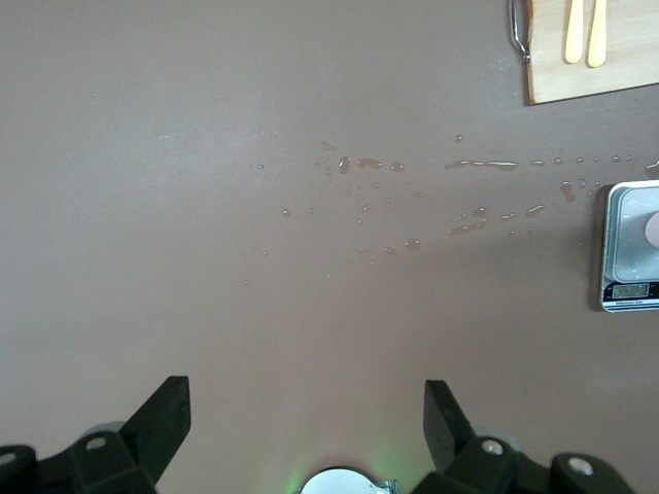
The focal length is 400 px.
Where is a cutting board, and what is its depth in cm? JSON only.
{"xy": [630, 66], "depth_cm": 55.9}
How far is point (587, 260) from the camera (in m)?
0.632
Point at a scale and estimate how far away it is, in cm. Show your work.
Location: (630, 262)
Edges: (629, 182), (629, 310)
Size in the image = 310 − 182 = 128 px
Real size ≈ 20.2 cm
Depth = focal length × real size / size in the image = 400 × 20.2 / 128 = 63.1 cm
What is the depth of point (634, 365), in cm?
67.1
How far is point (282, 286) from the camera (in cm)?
65.1
